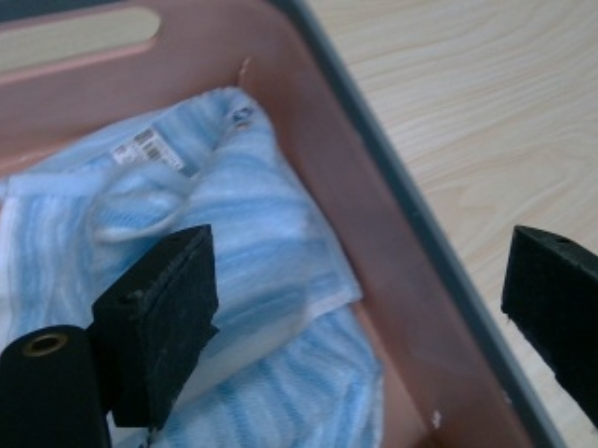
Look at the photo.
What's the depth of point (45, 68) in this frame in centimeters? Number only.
18.1
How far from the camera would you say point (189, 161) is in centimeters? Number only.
21.4
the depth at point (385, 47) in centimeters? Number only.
29.4
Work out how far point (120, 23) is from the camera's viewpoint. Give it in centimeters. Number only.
26.1
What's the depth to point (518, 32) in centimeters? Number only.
32.7
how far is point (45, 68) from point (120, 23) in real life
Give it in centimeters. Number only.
9.9
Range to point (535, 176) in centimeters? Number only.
28.1
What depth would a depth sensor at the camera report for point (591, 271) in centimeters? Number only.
6.9
